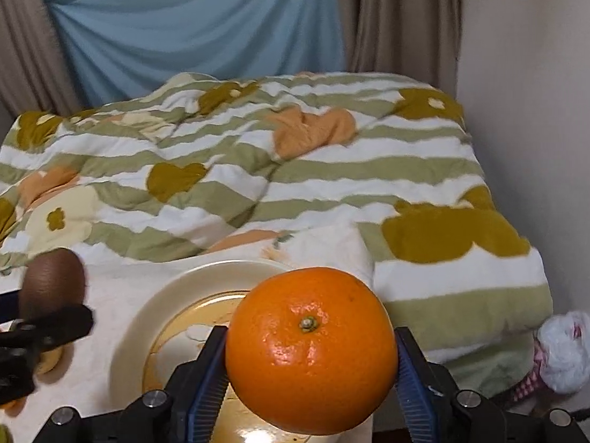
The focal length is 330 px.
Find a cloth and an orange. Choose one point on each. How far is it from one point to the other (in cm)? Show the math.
Cloth: at (244, 9), depth ≈ 107.4 cm
Orange: at (309, 343), depth ≈ 9.1 cm
Difference across the image ≈ 106.3 cm
Depth difference = 107.4 - 9.1 = 98.3 cm
Straight-line distance = sqrt(difference across the image^2 + depth difference^2) = sqrt(106.3^2 + 98.3^2) = 144.8 cm
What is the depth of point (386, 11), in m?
0.939
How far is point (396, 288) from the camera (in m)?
0.430
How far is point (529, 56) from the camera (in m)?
0.552
